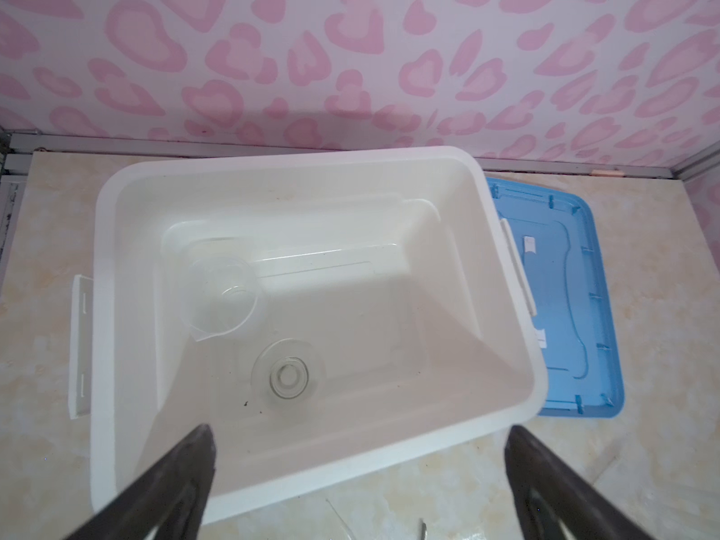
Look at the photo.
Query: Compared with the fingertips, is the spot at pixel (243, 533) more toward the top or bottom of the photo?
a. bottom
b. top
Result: a
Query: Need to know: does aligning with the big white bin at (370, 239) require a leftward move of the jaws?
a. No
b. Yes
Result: a
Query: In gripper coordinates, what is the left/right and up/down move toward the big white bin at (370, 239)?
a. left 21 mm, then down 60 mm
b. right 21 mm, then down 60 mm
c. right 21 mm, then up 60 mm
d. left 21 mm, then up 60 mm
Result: b
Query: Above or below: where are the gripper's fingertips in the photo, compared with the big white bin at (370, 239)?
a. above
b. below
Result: b
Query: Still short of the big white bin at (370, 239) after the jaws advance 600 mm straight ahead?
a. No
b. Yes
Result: a
